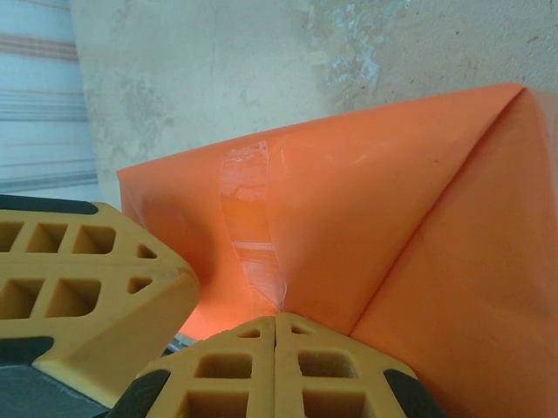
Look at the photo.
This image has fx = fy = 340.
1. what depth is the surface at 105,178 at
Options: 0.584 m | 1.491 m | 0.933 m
0.584 m
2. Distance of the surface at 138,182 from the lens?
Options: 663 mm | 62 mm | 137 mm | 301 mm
137 mm
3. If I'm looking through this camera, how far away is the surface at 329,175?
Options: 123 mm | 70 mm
70 mm
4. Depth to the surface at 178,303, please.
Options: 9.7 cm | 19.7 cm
9.7 cm
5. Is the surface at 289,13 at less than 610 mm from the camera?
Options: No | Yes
Yes
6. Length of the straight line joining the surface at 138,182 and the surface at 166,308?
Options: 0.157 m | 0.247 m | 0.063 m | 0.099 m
0.063 m
